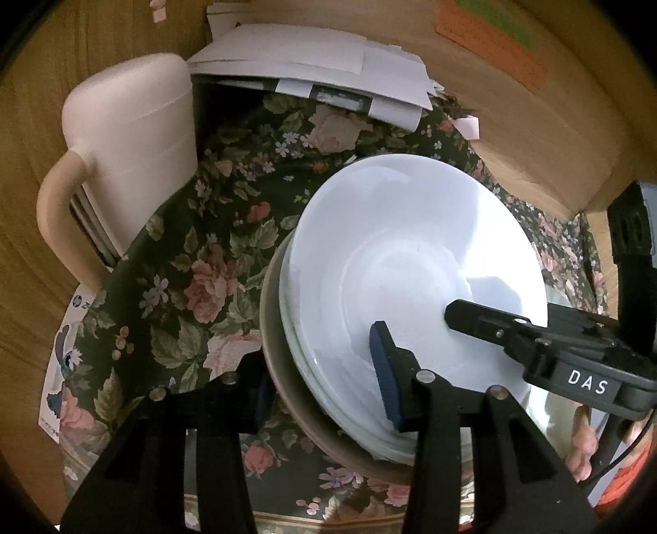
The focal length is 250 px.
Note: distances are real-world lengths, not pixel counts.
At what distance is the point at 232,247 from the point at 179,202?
6.9 cm

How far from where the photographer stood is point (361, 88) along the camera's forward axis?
0.142 m

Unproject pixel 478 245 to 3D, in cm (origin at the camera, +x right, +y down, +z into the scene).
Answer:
(9.8, -1.3, 14.2)

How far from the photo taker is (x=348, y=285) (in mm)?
136

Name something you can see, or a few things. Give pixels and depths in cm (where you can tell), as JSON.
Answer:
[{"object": "brown bowl", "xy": [287, 394], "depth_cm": 7.5}, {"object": "floral cloth", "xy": [196, 288], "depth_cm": 16.1}, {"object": "white bowl", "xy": [414, 263], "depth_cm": 15.2}, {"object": "wooden wall", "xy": [32, 230]}, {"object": "cream jug", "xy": [135, 164], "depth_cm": 9.1}]

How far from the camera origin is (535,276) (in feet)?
0.376

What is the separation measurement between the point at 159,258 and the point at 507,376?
0.209 meters

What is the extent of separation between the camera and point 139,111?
7.4 cm

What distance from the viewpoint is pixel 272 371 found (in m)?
0.080

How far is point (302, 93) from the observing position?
0.154m

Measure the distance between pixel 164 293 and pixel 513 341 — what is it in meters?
0.196

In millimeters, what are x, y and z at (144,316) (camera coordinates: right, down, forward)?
(-105, 30, 114)

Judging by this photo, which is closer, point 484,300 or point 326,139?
point 484,300

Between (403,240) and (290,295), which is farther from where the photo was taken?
(403,240)

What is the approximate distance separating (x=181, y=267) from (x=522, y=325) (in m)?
0.198

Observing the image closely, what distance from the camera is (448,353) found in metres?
0.133

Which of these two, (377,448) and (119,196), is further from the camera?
(119,196)

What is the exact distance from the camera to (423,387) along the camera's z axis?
7.1 centimetres
